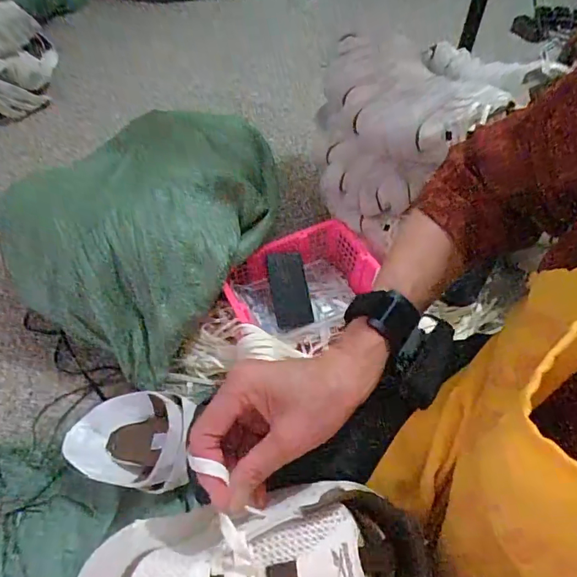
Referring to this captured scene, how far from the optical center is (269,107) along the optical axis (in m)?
1.472

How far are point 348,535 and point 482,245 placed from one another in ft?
0.773

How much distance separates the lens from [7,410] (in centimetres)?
84.7

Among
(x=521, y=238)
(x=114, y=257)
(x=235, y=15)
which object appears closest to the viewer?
(x=521, y=238)

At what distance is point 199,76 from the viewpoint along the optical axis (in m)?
1.431

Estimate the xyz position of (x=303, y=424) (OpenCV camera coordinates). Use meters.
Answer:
(0.010, 0.092, 0.299)

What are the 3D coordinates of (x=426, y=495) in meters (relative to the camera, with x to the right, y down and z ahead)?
(0.105, 0.157, 0.333)

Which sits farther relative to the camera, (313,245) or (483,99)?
(313,245)

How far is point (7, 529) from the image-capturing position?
0.709 meters

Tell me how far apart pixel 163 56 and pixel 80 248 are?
694 millimetres

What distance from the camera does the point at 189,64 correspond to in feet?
4.512

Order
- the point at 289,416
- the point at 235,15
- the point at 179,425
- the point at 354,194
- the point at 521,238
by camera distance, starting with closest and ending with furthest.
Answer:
the point at 289,416 < the point at 521,238 < the point at 179,425 < the point at 354,194 < the point at 235,15

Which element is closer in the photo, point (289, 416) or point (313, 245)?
point (289, 416)

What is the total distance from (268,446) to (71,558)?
0.597m

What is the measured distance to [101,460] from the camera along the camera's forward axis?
0.722 meters

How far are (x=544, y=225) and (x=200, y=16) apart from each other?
1149 mm

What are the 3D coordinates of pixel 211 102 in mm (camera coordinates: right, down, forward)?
(-282, -676, 1603)

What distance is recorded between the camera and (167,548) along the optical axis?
0.296 metres

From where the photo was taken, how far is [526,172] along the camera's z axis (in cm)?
32.2

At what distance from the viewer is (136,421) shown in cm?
78.5

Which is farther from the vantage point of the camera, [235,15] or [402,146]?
[235,15]

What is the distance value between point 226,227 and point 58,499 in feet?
1.850

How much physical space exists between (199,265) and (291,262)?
22.4 centimetres
